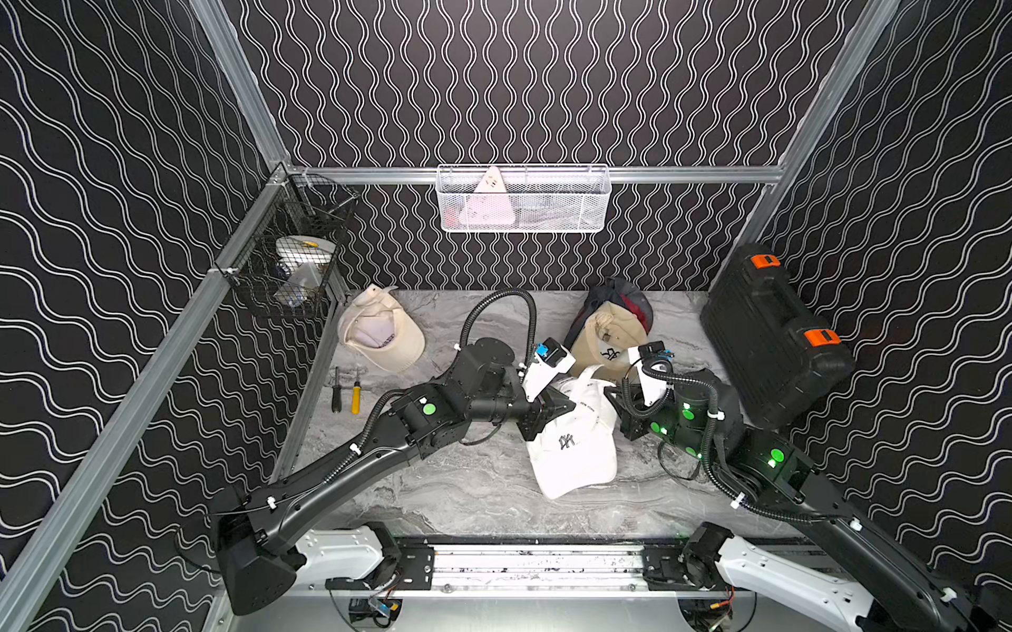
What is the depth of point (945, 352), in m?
0.586
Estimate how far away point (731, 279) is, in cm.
98.3
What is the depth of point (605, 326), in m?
1.006
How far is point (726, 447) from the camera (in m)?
0.485
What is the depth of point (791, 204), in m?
0.948
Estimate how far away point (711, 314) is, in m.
1.076
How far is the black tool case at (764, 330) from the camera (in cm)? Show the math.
Real size ≈ 24.5 cm
Edge pixels: (722, 358), (805, 303)
Size in pixels = √((805 − 722)² + (358 − 303)²) = 100 px
Focal length ≈ 390 px
Depth = focal length × real size / size in pixels = 390 × 24.5 / 100 = 95.5 cm
